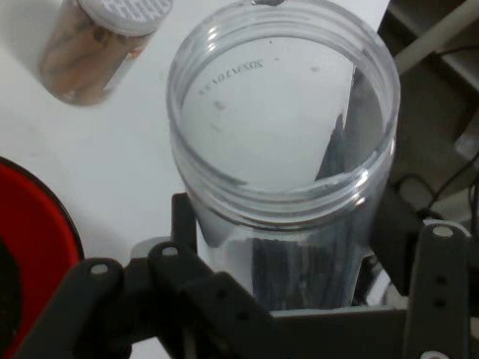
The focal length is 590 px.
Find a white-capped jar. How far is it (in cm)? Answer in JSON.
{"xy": [118, 2], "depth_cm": 36.4}
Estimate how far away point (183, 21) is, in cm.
54.2
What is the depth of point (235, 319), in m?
0.108
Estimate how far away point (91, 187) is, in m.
0.438
